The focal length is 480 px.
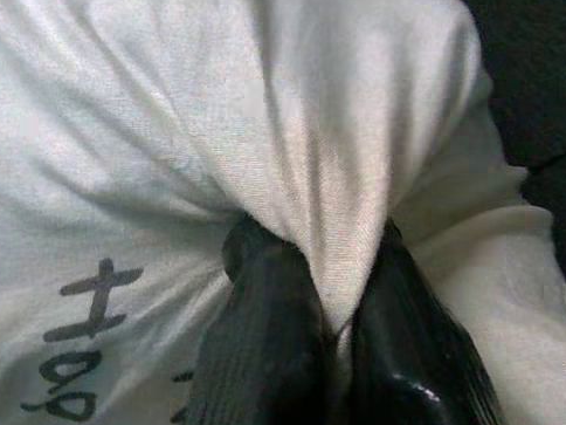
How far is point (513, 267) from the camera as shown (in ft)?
0.388

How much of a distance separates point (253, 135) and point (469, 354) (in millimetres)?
45

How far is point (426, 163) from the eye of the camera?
8.5 cm

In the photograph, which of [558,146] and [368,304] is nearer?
[368,304]

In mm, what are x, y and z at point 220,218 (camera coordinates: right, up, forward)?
(-13, -1, 98)

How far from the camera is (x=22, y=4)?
102mm

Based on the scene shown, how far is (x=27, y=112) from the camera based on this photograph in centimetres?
10.0

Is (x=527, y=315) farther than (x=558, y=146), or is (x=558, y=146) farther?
(x=558, y=146)

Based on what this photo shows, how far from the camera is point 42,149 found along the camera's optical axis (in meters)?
0.099

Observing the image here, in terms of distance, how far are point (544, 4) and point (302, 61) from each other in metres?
0.260

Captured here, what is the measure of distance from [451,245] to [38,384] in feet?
0.357

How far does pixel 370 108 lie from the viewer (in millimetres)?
83

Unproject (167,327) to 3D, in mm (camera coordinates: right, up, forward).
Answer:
(-27, -27, 111)

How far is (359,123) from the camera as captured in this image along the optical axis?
8.1 centimetres

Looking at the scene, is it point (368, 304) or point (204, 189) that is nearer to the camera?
point (368, 304)

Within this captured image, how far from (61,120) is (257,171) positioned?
0.048 meters

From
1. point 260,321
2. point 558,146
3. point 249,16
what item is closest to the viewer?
point 260,321

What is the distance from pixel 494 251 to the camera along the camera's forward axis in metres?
0.121

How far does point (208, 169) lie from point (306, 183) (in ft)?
0.069

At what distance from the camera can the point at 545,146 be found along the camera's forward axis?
0.270 m

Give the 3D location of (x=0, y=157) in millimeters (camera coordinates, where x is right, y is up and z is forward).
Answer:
(-60, 12, 102)

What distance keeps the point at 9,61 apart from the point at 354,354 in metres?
0.092

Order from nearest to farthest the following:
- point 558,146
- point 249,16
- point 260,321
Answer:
point 260,321 → point 249,16 → point 558,146
